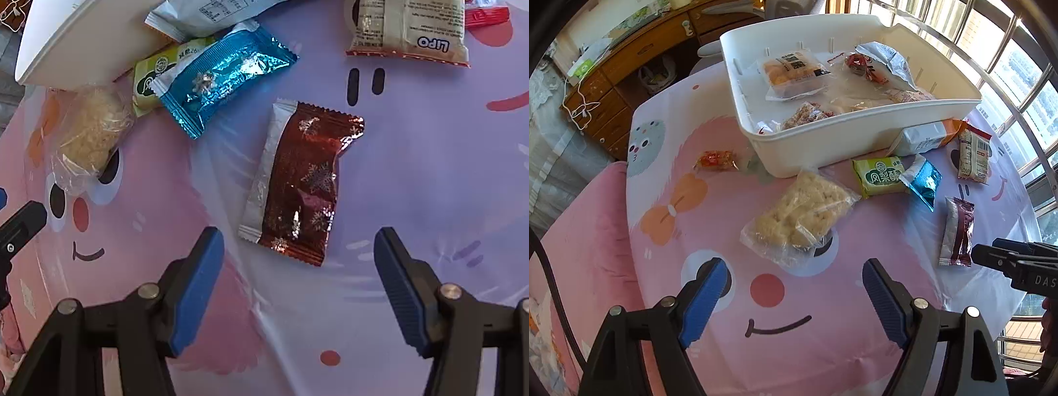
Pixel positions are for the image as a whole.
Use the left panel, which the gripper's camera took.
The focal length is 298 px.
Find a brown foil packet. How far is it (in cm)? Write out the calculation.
Pixel: (302, 180)
Endpoints: (278, 252), (322, 107)
Size in pixels = √((322 - 278)² + (252 - 107)²) = 152 px
Real size ≈ 8.1 cm
Depth = focal length × real size / size in pixels = 298 × 8.1 / 152 = 15.9 cm
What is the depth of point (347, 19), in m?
0.167
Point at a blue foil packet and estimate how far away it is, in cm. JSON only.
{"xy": [225, 78], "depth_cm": 15.8}
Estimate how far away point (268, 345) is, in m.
0.161
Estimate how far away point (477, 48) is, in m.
0.142
